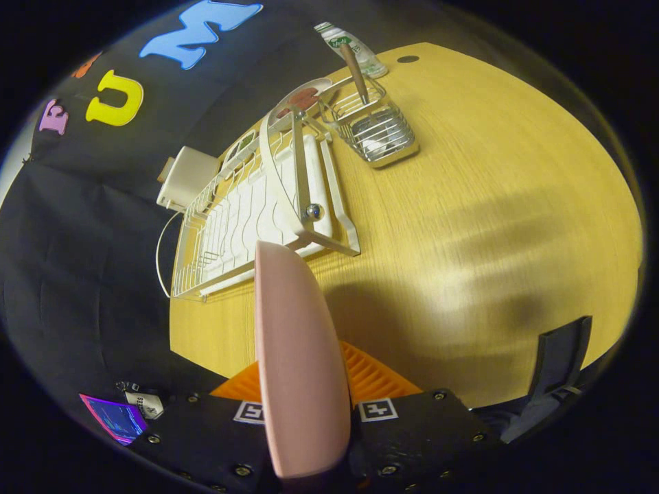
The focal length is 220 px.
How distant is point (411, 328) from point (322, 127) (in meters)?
0.36

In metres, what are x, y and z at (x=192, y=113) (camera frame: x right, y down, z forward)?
(-0.440, -0.517, 0.508)

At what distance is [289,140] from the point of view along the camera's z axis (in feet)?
1.40

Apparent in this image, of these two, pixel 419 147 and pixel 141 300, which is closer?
pixel 419 147

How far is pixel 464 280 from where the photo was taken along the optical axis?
162 millimetres

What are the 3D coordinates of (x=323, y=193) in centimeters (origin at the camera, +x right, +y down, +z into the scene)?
(-0.7, -7.6, 27.4)

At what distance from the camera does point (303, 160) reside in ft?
0.78

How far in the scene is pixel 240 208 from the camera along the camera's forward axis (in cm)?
43.4

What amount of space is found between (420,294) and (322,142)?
0.949 ft

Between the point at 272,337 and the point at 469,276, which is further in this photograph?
the point at 469,276

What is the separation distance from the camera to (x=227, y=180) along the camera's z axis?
565mm

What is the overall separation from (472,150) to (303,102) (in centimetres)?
42.5

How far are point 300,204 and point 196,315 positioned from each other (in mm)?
472

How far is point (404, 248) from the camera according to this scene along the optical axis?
208 mm

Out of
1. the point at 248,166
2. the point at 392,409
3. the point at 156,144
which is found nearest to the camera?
the point at 392,409

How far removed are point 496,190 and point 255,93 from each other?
69.6 cm

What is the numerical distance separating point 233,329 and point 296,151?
33.4cm

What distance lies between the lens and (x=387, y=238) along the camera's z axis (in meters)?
0.22

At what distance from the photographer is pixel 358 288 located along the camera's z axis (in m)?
0.22

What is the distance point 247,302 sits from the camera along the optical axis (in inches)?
13.31

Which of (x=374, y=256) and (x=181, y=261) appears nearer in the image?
(x=374, y=256)

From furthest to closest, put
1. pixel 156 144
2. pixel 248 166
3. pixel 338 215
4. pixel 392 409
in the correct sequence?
pixel 156 144 → pixel 248 166 → pixel 338 215 → pixel 392 409

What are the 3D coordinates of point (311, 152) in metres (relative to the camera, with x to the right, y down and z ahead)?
(-0.027, -0.171, 0.326)
